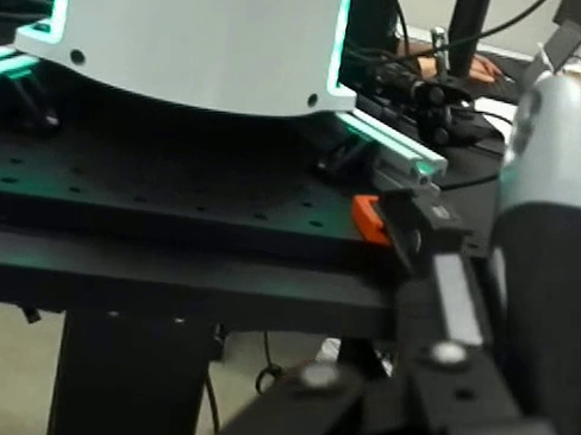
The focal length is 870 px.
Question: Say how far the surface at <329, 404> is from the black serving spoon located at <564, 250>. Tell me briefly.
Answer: approx 2.2 inches

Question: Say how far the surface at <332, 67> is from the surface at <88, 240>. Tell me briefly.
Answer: approx 7.4 inches

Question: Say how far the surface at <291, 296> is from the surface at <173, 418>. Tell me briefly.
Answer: approx 5.7 inches

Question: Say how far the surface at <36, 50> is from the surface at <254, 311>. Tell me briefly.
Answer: approx 8.0 inches

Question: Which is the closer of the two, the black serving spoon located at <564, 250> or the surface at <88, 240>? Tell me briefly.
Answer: The black serving spoon located at <564, 250> is closer to the camera.

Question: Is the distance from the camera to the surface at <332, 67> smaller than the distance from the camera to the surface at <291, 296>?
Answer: nope

